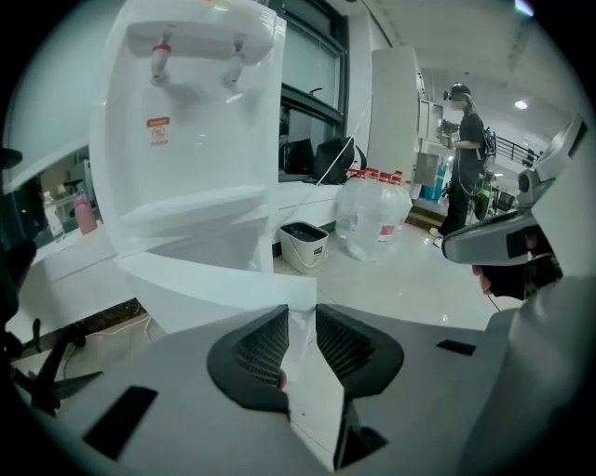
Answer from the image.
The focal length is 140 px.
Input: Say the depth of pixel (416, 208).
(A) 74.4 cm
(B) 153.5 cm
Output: B
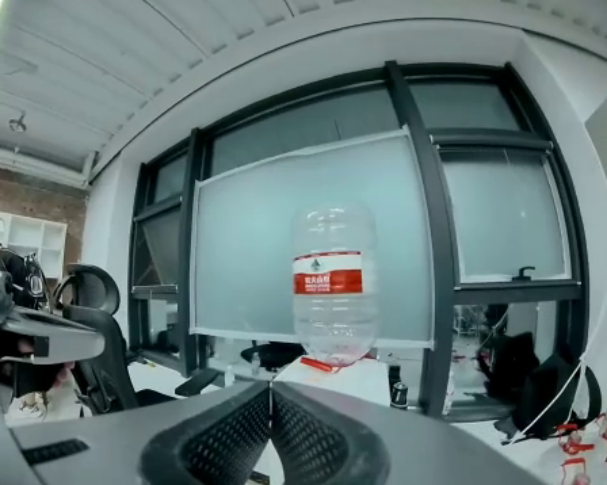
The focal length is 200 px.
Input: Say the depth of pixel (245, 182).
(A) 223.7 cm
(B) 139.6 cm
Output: B
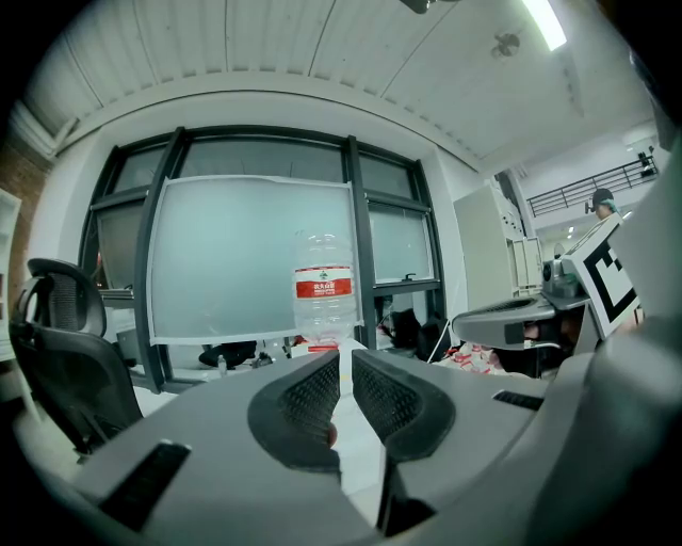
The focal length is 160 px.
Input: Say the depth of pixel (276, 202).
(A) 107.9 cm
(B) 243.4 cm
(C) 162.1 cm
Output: A
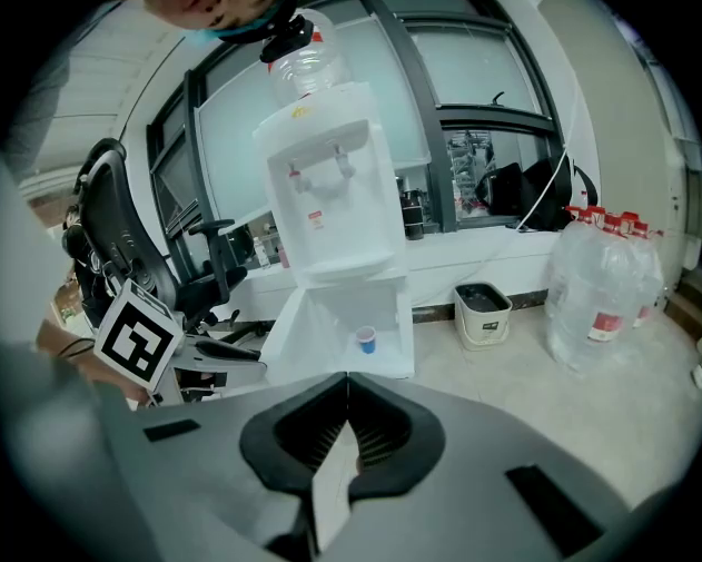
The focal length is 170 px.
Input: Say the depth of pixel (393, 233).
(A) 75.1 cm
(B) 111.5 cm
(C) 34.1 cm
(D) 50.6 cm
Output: C
